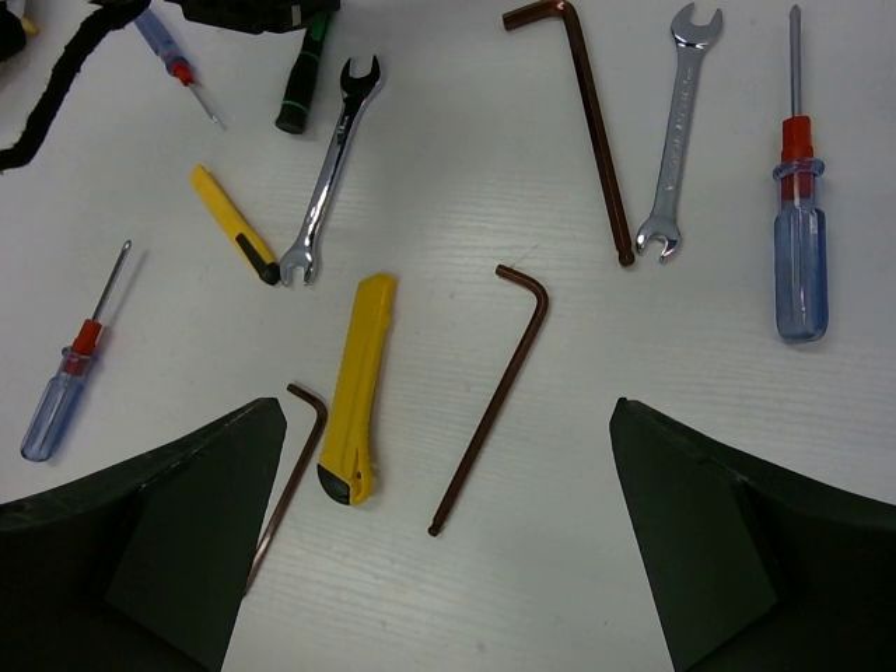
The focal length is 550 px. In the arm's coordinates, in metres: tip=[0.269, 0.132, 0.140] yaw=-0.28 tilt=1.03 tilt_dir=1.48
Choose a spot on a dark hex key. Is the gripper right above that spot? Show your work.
Dark hex key: at (493, 408)
Going straight down, the gripper lands at: (529, 412)
Offset right in the image ≈ -0.017 m
Offset up in the image ≈ 0.002 m
Image right, in the arm's axes = (cos(yaw), sin(yaw)) = (cos(-0.28), sin(-0.28)) = (0.961, -0.276)
Image up, in the arm's axes = (-sin(yaw), cos(yaw)) = (0.276, 0.961)
Move = offset right × image right + offset up × image up = -0.017 × (0.961, -0.276) + 0.002 × (0.276, 0.961) = (-0.016, 0.007) m
Goal = tip + move = (0.269, 0.132) + (-0.016, 0.007) = (0.253, 0.139) m
Distance to move = √((-0.016)² + 0.007²) = 0.017 m
Lined up (within 0.02 m)? 0.017 < 0.02, so yes
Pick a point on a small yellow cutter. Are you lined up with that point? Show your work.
Small yellow cutter: at (231, 221)
Going straight down, the gripper lands at: (529, 412)
Offset right in the image ≈ -0.181 m
Offset up in the image ≈ 0.118 m
Image right, in the arm's axes = (cos(yaw), sin(yaw)) = (cos(-0.28), sin(-0.28)) = (0.961, -0.276)
Image up, in the arm's axes = (-sin(yaw), cos(yaw)) = (0.276, 0.961)
Move = offset right × image right + offset up × image up = -0.181 × (0.961, -0.276) + 0.118 × (0.276, 0.961) = (-0.141, 0.163) m
Goal = tip + move = (0.269, 0.132) + (-0.141, 0.163) = (0.128, 0.295) m
Distance to move = √((-0.141)² + 0.163²) = 0.216 m
Lined up (within 0.02 m)? 0.216 ≥ 0.02, so no
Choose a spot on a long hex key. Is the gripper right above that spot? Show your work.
Long hex key: at (591, 116)
Going straight down, the gripper lands at: (529, 412)
Offset right in the image ≈ 0.038 m
Offset up in the image ≈ 0.150 m
Image right, in the arm's axes = (cos(yaw), sin(yaw)) = (cos(-0.28), sin(-0.28)) = (0.961, -0.276)
Image up, in the arm's axes = (-sin(yaw), cos(yaw)) = (0.276, 0.961)
Move = offset right × image right + offset up × image up = 0.038 × (0.961, -0.276) + 0.150 × (0.276, 0.961) = (0.078, 0.134) m
Goal = tip + move = (0.269, 0.132) + (0.078, 0.134) = (0.347, 0.266) m
Distance to move = √(0.078² + 0.134²) = 0.155 m
Lined up (within 0.02 m)? 0.155 ≥ 0.02, so no
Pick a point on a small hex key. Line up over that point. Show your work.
Small hex key: at (294, 476)
Going straight down, the gripper lands at: (529, 412)
Offset right in the image ≈ -0.135 m
Offset up in the image ≈ -0.037 m
Image right, in the arm's axes = (cos(yaw), sin(yaw)) = (cos(-0.28), sin(-0.28)) = (0.961, -0.276)
Image up, in the arm's axes = (-sin(yaw), cos(yaw)) = (0.276, 0.961)
Move = offset right × image right + offset up × image up = -0.135 × (0.961, -0.276) + (-0.037) × (0.276, 0.961) = (-0.140, 0.002) m
Goal = tip + move = (0.269, 0.132) + (-0.140, 0.002) = (0.129, 0.134) m
Distance to move = √((-0.140)² + 0.002²) = 0.140 m
Lined up before the move (within 0.02 m)? 0.140 ≥ 0.02, so no
